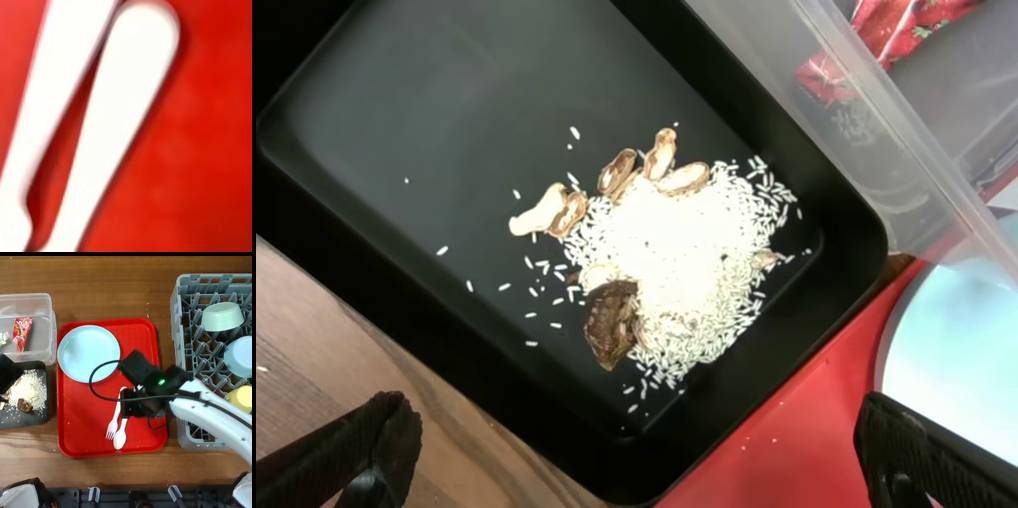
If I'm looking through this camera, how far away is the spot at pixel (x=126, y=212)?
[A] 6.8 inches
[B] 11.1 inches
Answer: [A]
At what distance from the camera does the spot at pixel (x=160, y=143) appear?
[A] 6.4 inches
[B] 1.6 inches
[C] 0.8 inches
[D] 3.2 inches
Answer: [A]
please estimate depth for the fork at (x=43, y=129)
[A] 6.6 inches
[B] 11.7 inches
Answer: [A]
